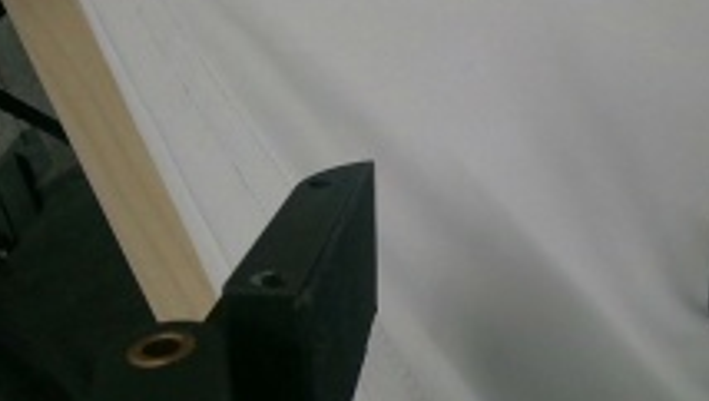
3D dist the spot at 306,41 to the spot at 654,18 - 82 millimetres
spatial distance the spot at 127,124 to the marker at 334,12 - Not in the image
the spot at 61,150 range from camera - 1463 millimetres
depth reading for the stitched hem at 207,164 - 176 millimetres
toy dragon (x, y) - Toy dragon not visible
